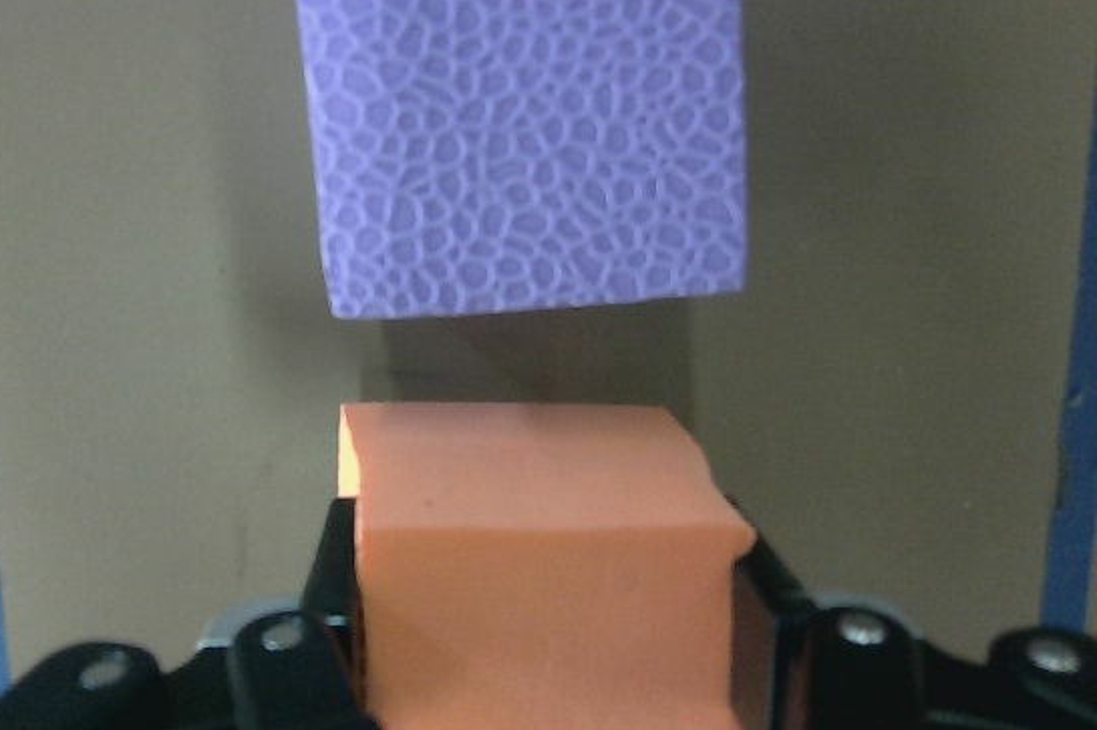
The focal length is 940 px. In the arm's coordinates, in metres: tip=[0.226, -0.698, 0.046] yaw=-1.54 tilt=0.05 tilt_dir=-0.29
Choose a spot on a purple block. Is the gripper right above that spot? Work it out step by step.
Purple block: pixel (522, 25)
Going straight down, the gripper lands at: (537, 542)
Error right in the image: about -0.003 m
Error up in the image: about 0.081 m
Image right, in the arm's axes = (cos(yaw), sin(yaw)) = (cos(-1.54), sin(-1.54)) = (0.031, -1.000)
Image up, in the arm's axes = (-sin(yaw), cos(yaw)) = (1.000, 0.031)
Move = error right * image right + error up * image up = -0.003 * (0.031, -1.000) + 0.081 * (1.000, 0.031) = (0.081, 0.006) m
New position = tip + move = (0.226, -0.698) + (0.081, 0.006) = (0.307, -0.692) m
Length of the move = sqrt(0.081^2 + 0.006^2) = 0.081 m
Lined up (within 0.02 m)? 0.081 >= 0.02, so no
